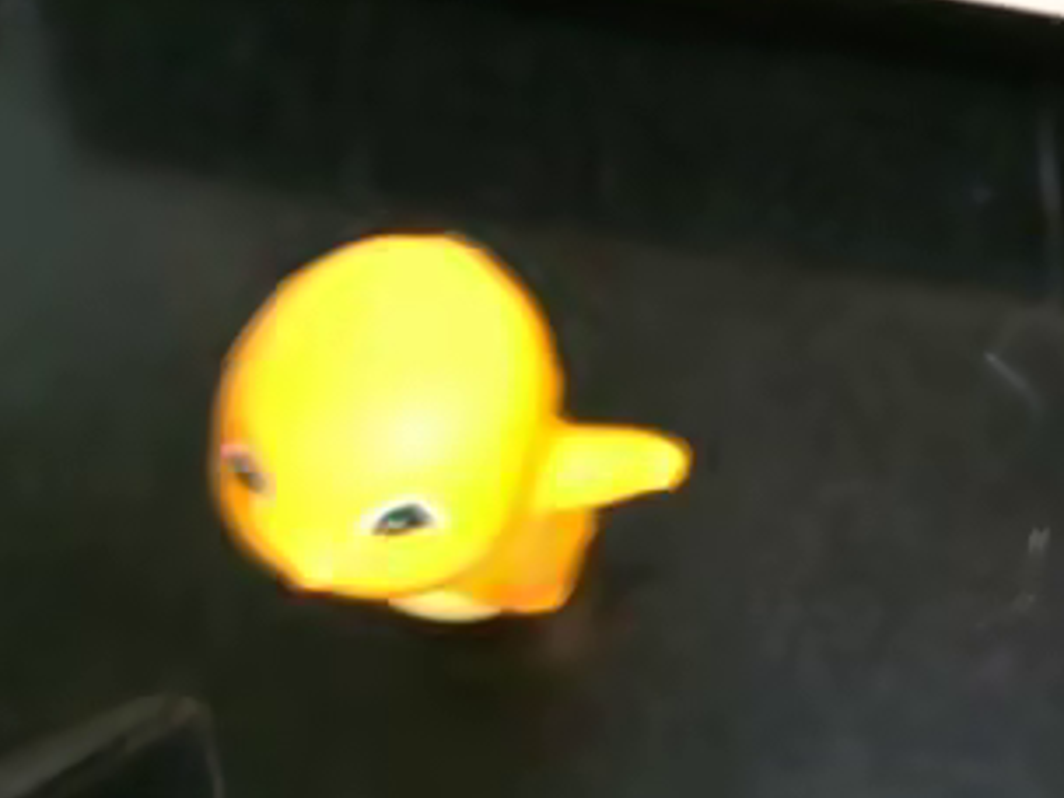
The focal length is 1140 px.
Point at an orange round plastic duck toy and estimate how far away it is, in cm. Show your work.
Pixel: (393, 432)
Opposite edges: (284, 583), (544, 319)
Apparent size = sqrt((544 - 284)^2 + (583 - 319)^2) = 371 px
Physical size ≈ 6.9 cm
Depth = focal length * physical size / apparent size = 1140 * 6.9 / 371 = 21.2 cm
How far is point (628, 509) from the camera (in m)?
0.328
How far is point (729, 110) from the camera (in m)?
0.383
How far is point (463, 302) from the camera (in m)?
0.208
